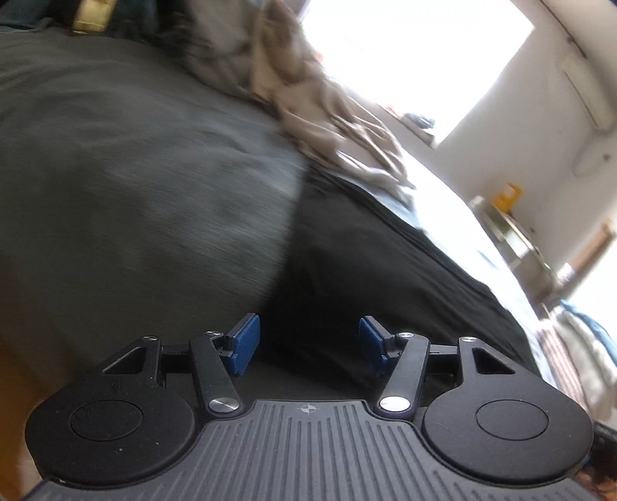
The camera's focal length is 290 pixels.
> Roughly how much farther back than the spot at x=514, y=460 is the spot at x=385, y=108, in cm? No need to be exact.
204 cm
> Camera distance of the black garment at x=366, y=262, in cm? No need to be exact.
25 cm
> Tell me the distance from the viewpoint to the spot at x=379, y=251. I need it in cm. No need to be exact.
27 cm
